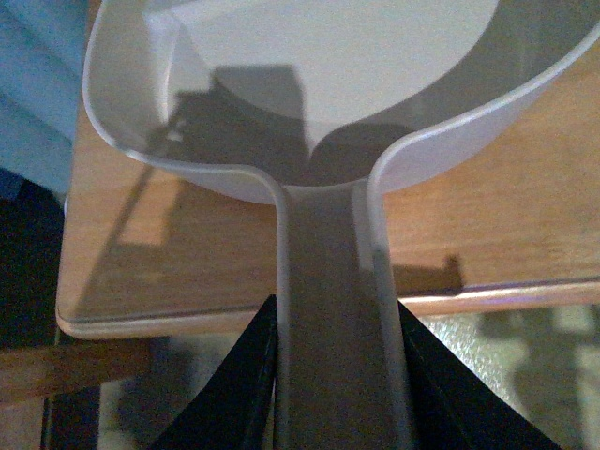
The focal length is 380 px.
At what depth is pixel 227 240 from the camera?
0.192 meters

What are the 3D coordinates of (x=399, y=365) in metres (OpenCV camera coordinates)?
(0.021, 0.028, 0.078)

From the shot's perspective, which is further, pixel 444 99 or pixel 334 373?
pixel 444 99

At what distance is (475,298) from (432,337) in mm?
98

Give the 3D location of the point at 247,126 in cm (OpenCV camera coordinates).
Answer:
(-2.7, -5.4, 19.4)

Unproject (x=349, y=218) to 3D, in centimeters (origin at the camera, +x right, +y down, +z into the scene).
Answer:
(1.3, -0.3, 10.1)

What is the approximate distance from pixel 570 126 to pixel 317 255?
15.9cm

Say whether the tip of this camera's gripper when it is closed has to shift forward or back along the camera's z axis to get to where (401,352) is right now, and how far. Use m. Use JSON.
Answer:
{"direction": "back", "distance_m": 0.022}

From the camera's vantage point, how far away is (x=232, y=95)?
7.94 inches

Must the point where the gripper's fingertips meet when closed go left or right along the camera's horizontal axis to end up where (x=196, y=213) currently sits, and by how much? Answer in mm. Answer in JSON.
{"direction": "left", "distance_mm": 64}

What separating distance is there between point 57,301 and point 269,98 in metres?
0.156

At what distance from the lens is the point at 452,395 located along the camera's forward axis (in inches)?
2.63

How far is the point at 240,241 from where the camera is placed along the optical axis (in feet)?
0.625

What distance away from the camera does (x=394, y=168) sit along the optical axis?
104mm

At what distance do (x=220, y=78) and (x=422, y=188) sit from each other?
0.124 metres

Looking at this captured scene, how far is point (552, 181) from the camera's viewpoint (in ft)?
0.566

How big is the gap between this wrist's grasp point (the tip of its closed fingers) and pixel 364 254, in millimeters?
19

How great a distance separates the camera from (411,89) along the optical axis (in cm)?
17.7

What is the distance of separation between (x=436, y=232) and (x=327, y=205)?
0.090 m

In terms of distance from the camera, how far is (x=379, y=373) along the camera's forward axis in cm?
8.2

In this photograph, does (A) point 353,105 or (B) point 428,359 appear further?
(A) point 353,105

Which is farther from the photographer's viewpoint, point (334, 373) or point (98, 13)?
point (98, 13)

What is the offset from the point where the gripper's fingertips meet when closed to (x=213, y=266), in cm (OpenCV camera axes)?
(-5.2, -0.3, 8.7)

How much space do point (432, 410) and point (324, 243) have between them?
47 millimetres

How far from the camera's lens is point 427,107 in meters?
0.171
